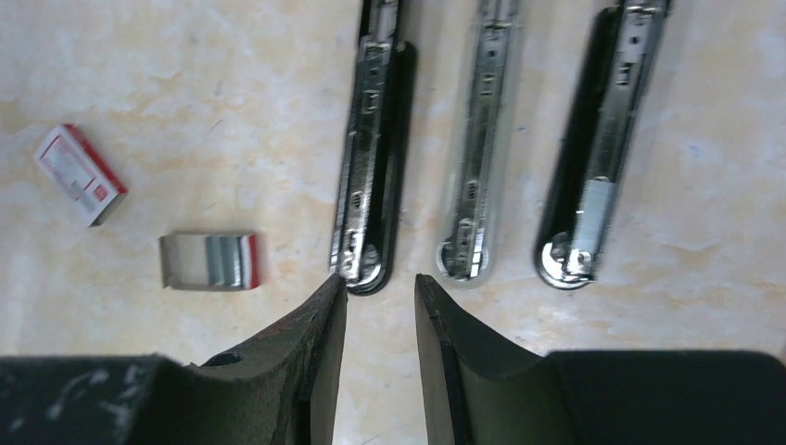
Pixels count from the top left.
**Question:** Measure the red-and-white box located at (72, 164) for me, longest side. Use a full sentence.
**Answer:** The physical length of the red-and-white box located at (72, 164) comes to roughly 3 inches.

